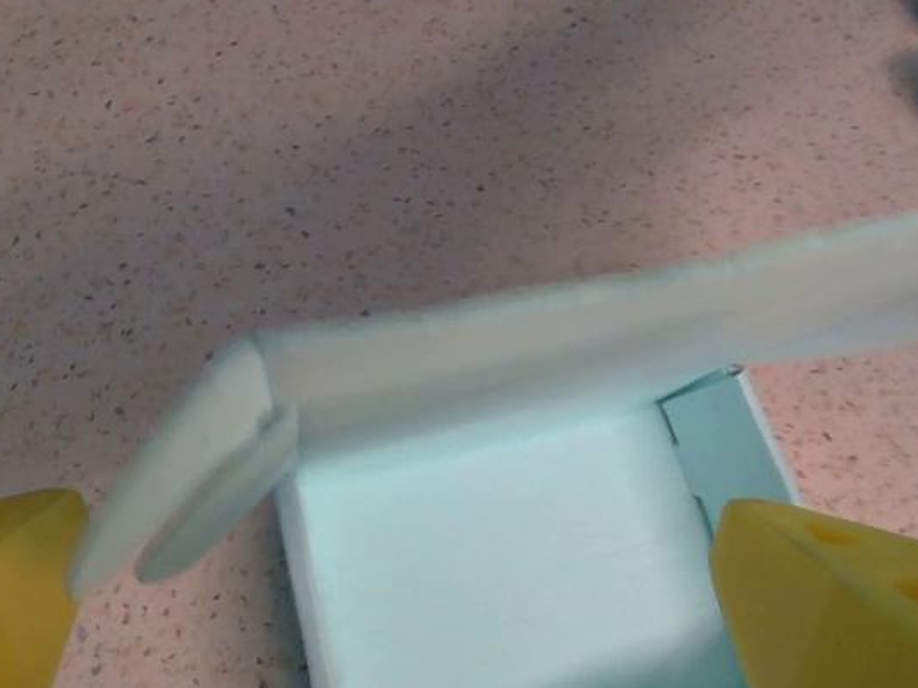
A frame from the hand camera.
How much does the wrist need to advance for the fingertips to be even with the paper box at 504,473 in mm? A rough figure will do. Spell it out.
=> one hundred sixteen millimetres
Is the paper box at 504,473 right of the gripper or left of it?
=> right
